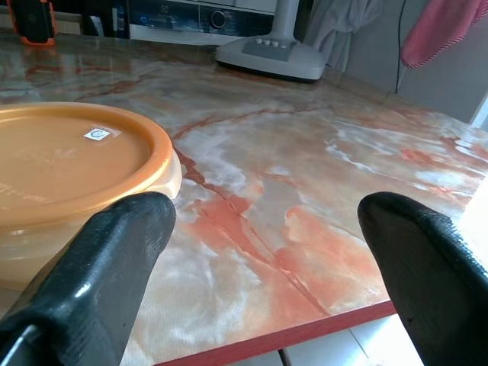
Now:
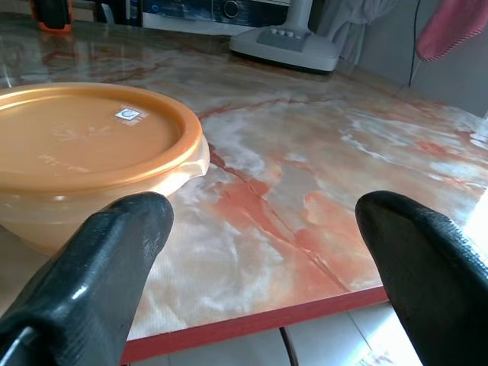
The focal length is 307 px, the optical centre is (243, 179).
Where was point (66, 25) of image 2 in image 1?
[49, 39]
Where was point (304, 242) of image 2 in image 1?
[284, 262]
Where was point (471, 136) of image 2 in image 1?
[456, 142]
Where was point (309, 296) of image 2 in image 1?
[286, 322]
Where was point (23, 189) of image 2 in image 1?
out of view
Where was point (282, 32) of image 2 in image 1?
[267, 42]
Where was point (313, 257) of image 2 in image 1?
[292, 278]
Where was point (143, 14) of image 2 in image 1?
[130, 25]
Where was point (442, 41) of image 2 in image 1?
[426, 48]
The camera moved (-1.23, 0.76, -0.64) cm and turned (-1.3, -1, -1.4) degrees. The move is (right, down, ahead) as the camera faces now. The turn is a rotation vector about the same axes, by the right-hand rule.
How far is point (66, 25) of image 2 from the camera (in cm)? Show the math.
Match in image 1: (49, 39)
Lens distortion: small
Corrected for the turn = (49, 39) rotated by (1.3, 1, 1.4) degrees = (58, 27)
Shift in x = 58 − 66 = -8 px, too small to triangulate
Depth by eye ≈ 61.4 cm
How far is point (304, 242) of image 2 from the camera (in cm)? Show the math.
Match in image 1: (284, 262)
Lens distortion: small
Corrected for the turn = (284, 262) rotated by (1.3, 1, 1.4) degrees = (287, 256)
Shift in x = 287 − 304 = -17 px
Pixels from centre = 287 − 243 = 44 px
Depth = (focal length × move right − pixels from centre × move ahead) ÷ shift = (307 × (-1.23) − 44 × (-0.64)) ÷ (-17) = (-377.61 − (-28.16)) ÷ (-17) = -349.45 ÷ (-17) = 20.6 cm
